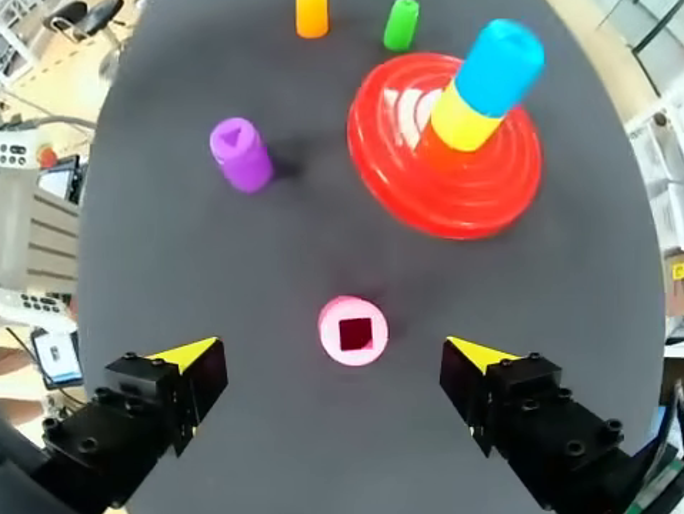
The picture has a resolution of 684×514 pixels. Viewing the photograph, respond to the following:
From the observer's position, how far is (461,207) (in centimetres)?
19.9

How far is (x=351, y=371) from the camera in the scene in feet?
0.665

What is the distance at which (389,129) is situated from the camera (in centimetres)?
20.5

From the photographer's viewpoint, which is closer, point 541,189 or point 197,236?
point 197,236

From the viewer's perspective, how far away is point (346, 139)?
0.744 ft

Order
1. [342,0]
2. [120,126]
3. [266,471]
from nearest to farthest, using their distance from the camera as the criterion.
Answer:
1. [266,471]
2. [120,126]
3. [342,0]

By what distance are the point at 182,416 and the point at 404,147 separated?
20.4 centimetres

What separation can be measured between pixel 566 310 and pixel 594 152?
19.6 centimetres

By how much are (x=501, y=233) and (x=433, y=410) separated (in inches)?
5.92

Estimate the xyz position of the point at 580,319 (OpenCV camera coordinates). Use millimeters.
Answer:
(225, 63, 217)

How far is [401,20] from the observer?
0.683 ft

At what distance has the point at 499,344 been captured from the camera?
8.26 inches

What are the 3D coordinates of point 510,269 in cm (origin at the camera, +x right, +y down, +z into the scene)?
(13.7, 1.2, 21.9)

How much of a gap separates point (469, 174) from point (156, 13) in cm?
44.0

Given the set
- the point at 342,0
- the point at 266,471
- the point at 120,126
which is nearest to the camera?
the point at 266,471

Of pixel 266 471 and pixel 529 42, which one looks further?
pixel 266 471

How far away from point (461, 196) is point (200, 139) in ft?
0.702

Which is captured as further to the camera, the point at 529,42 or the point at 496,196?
the point at 496,196

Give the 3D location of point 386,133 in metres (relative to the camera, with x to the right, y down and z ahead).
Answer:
(0.032, -0.089, 0.204)

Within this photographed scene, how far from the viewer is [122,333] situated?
0.639 ft

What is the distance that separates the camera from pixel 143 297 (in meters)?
0.201

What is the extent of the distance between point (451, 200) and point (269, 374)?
0.583ft

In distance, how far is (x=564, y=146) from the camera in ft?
0.792
